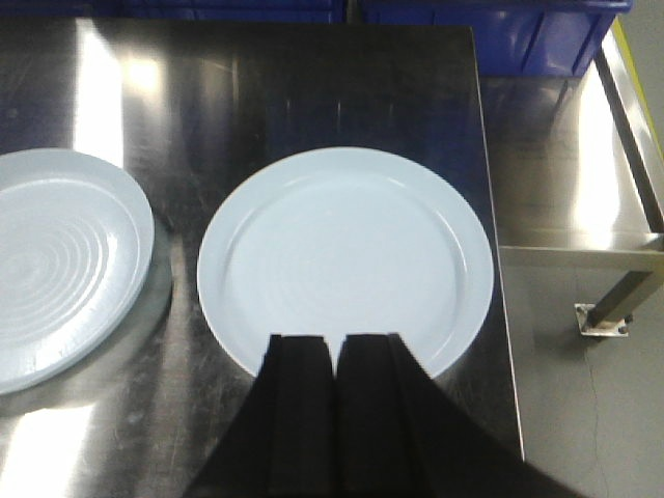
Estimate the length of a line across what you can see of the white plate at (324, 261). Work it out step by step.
Real size ≈ 18.4 cm
Edge pixels: (198, 260), (492, 263)
Apparent size = √((492 − 198)² + (263 − 260)²) = 294 px
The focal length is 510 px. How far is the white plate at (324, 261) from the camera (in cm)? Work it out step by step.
Distance from the camera = focal length × real size / apparent size = 510 × 18.4 / 294 = 31.9 cm
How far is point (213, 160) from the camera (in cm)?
39.5
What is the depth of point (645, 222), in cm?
85.0
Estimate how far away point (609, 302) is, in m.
1.010
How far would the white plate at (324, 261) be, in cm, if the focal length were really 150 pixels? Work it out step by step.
Distance from the camera = focal length × real size / apparent size = 150 × 18.4 / 294 = 9.4 cm
